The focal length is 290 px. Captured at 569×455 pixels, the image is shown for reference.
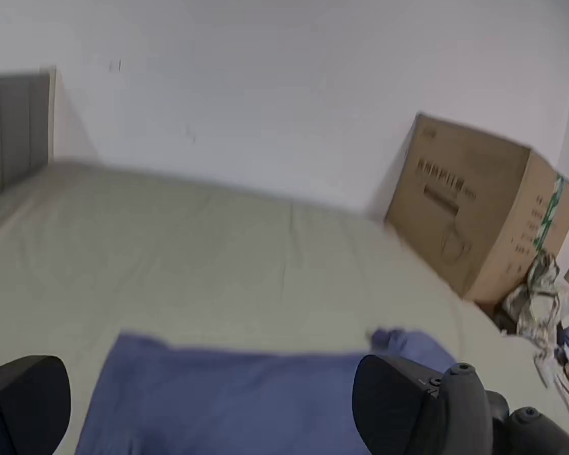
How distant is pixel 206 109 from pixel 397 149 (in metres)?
0.831

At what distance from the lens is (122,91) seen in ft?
2.911

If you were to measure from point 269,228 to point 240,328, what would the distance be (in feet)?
1.424

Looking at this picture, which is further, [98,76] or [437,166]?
[437,166]

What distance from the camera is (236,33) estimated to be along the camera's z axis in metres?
0.890

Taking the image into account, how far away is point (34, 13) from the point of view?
62.3cm

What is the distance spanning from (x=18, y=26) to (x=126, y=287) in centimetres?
122.6

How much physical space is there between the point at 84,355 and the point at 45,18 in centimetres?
125.1

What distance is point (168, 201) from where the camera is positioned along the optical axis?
32.57 inches

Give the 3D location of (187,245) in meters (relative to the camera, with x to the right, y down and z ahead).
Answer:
(-0.224, 0.043, 0.644)

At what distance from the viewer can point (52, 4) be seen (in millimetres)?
636

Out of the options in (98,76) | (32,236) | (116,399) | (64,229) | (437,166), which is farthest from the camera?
(437,166)

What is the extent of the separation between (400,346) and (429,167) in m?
0.820

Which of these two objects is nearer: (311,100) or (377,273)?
(377,273)

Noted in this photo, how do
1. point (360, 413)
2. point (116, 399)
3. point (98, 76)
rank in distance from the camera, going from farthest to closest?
point (98, 76)
point (116, 399)
point (360, 413)

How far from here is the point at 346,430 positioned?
1.126ft

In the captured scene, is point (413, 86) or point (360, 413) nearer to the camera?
point (360, 413)

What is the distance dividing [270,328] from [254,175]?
2.512 feet

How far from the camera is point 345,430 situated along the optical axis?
13.48 inches

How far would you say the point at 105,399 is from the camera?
26.8 centimetres

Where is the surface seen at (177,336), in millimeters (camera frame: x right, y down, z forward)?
(-160, 174, 408)

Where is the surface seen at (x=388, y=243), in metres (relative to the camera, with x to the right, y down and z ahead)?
(0.389, 0.058, 1.053)

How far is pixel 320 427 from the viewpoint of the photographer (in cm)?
33.7
